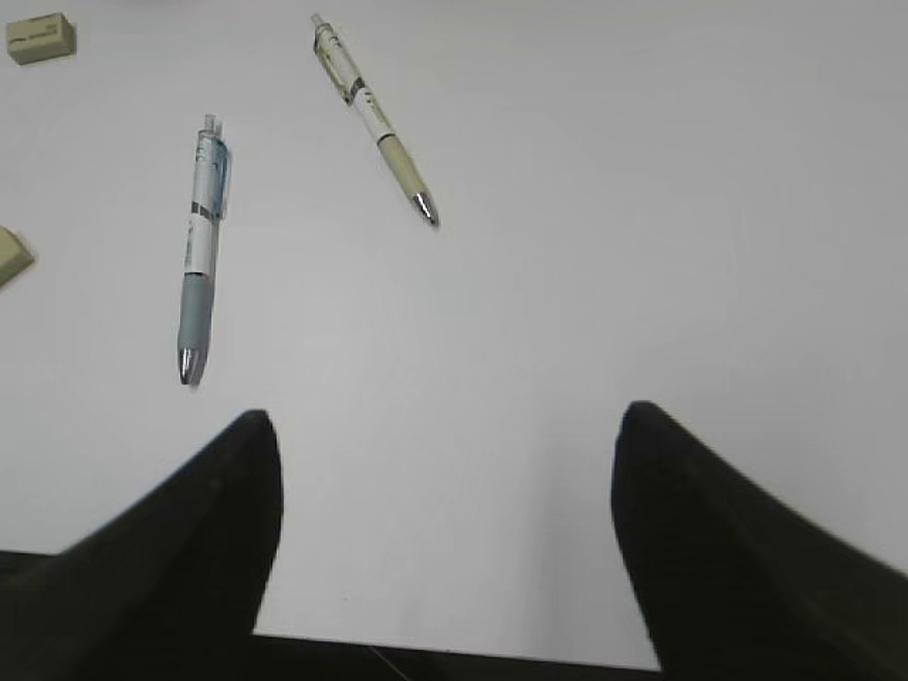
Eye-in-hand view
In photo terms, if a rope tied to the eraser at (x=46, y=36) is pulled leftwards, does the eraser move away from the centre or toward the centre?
away from the centre
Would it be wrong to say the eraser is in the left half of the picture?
no
